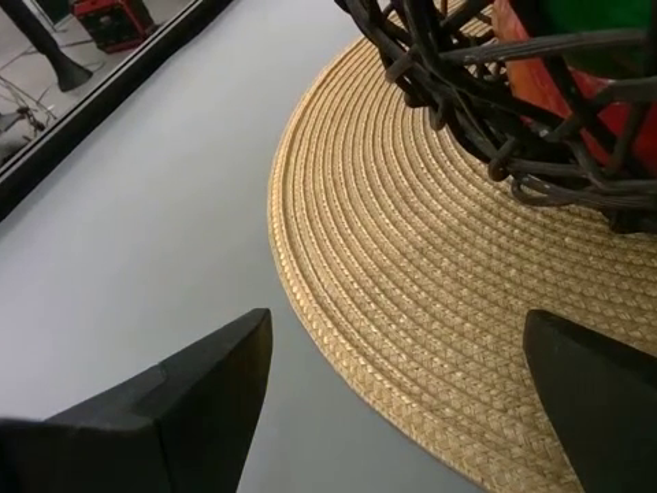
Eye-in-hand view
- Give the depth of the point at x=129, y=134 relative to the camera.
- 32.7 centimetres
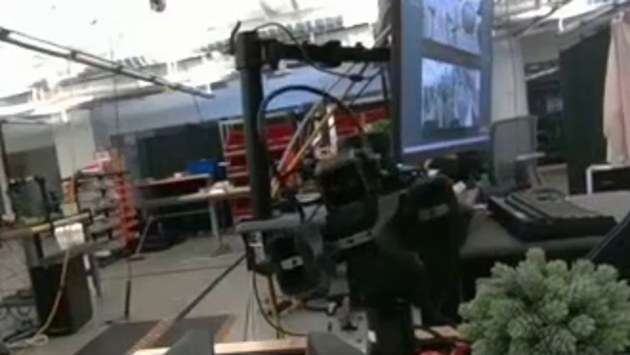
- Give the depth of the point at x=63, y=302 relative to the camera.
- 354.2 centimetres
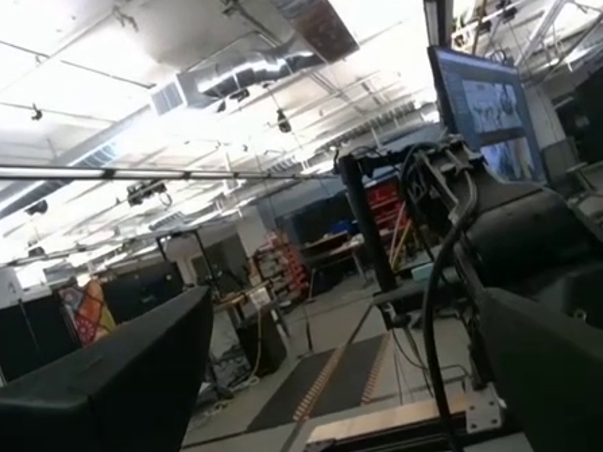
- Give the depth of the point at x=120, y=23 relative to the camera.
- 309.5 centimetres
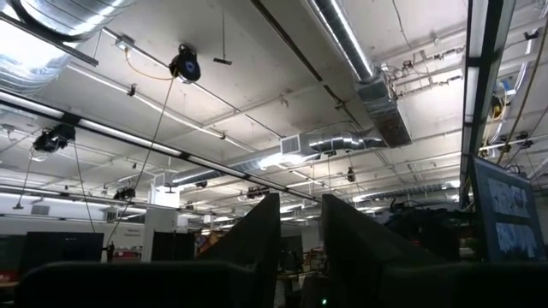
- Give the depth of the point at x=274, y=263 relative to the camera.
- 8.2 centimetres
